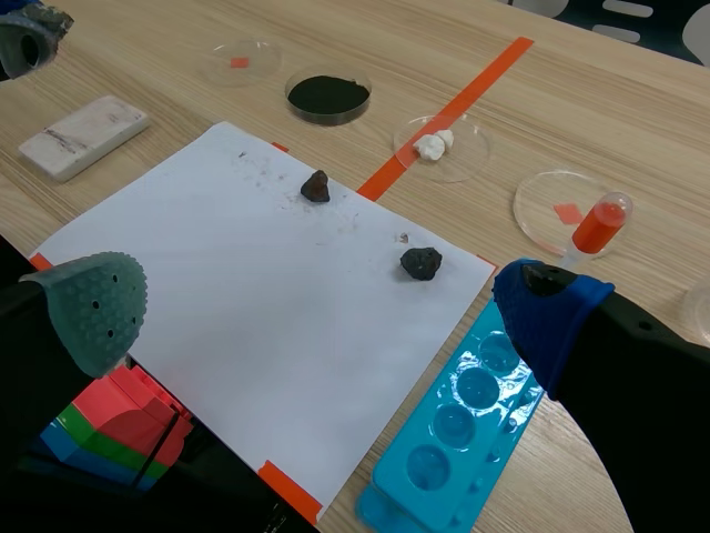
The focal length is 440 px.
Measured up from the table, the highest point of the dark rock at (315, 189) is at 2.0 cm.
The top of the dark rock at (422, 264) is 1.7 cm above the table.
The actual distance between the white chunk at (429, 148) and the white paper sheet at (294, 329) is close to 20.4 cm.
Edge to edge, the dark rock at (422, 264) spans 2.8 cm.
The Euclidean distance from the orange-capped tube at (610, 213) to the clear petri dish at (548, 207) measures 8.6 cm.
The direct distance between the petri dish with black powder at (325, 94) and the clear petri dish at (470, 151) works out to 16.3 cm.
